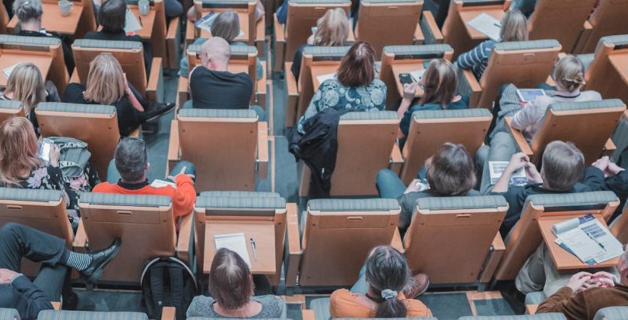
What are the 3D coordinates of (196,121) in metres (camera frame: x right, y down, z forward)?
(-0.66, -0.22, 3.86)

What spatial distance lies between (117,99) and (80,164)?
597 millimetres

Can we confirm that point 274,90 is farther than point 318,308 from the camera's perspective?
Yes

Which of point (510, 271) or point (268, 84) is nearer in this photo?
point (510, 271)

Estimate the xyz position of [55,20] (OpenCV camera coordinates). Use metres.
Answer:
(-1.94, -1.05, 5.17)

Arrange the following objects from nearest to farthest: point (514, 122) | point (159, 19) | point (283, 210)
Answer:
point (283, 210), point (514, 122), point (159, 19)

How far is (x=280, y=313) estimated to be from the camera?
320 centimetres

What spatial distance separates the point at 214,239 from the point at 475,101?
240cm

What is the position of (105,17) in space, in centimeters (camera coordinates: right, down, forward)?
(-148, -101, 489)

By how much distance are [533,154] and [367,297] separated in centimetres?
176

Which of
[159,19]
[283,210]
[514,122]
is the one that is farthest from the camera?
[159,19]

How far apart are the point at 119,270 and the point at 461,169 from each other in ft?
6.30

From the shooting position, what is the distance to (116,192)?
11.9 ft

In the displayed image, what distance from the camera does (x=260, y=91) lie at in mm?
4932

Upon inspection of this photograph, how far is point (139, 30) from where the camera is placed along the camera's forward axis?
515cm

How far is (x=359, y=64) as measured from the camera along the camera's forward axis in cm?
432

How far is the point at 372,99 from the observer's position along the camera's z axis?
14.6 feet

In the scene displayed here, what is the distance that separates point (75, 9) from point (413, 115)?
2.84 metres

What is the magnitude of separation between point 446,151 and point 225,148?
1317mm

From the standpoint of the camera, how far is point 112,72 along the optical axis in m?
4.30

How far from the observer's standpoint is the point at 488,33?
5235 millimetres

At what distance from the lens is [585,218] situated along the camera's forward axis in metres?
3.63

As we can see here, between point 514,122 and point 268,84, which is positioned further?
point 268,84
